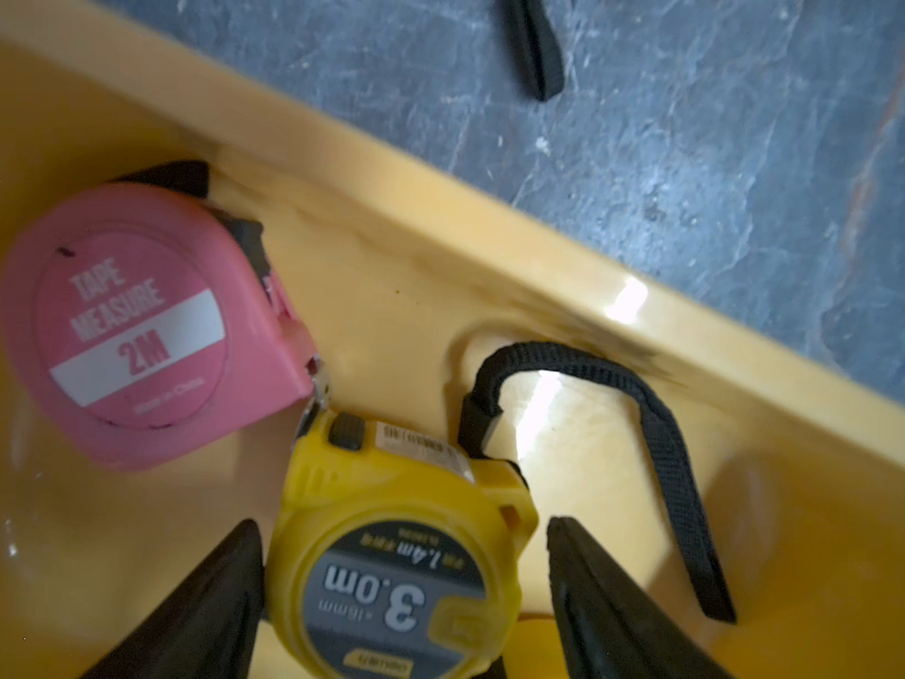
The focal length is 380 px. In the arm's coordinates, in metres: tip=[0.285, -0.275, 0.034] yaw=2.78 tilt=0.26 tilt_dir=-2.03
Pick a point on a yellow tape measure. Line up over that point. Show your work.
Yellow tape measure: pixel (405, 527)
Spot straight below the gripper: (401, 543)
Offset right in the picture ~ 0.001 m
Offset up in the picture ~ 0.017 m
Picture right, in the arm's axes = (cos(yaw), sin(yaw)) = (cos(2.78), sin(2.78)) = (-0.935, 0.354)
Picture up, in the arm's axes = (-sin(yaw), cos(yaw)) = (-0.354, -0.935)
Move = offset right * picture right + offset up * picture up = 0.001 * (-0.935, 0.354) + 0.017 * (-0.354, -0.935) = (-0.007, -0.016) m
Target = tip + move = (0.285, -0.275) + (-0.007, -0.016) = (0.278, -0.291) m
Length of the move = sqrt((-0.007)**2 + (-0.016)**2) = 0.017 m
Lined up before moving (within 0.02 m)? 0.017 < 0.02, so yes
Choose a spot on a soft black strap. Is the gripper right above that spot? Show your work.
Soft black strap: pixel (522, 357)
Spot straight below the gripper: (401, 543)
Offset right in the picture ~ 0.032 m
Offset up in the picture ~ 0.042 m
Picture right, in the arm's axes = (cos(yaw), sin(yaw)) = (cos(2.78), sin(2.78)) = (-0.935, 0.354)
Picture up, in the arm's axes = (-sin(yaw), cos(yaw)) = (-0.354, -0.935)
Move = offset right * picture right + offset up * picture up = 0.032 * (-0.935, 0.354) + 0.042 * (-0.354, -0.935) = (-0.045, -0.028) m
Target = tip + move = (0.285, -0.275) + (-0.045, -0.028) = (0.240, -0.303) m
Length of the move = sqrt((-0.045)**2 + (-0.028)**2) = 0.053 m
Lined up (within 0.02 m)? 0.053 >= 0.02, so no
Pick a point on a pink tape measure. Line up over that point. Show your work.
Pink tape measure: pixel (160, 347)
Spot straight below the gripper: (401, 543)
Offset right in the picture ~ -0.050 m
Offset up in the picture ~ 0.050 m
Picture right, in the arm's axes = (cos(yaw), sin(yaw)) = (cos(2.78), sin(2.78)) = (-0.935, 0.354)
Picture up, in the arm's axes = (-sin(yaw), cos(yaw)) = (-0.354, -0.935)
Move = offset right * picture right + offset up * picture up = -0.050 * (-0.935, 0.354) + 0.050 * (-0.354, -0.935) = (0.029, -0.064) m
Target = tip + move = (0.285, -0.275) + (0.029, -0.064) = (0.314, -0.339) m
Length of the move = sqrt(0.029**2 + (-0.064)**2) = 0.070 m
Lined up before moving (within 0.02 m)? 0.070 >= 0.02, so no
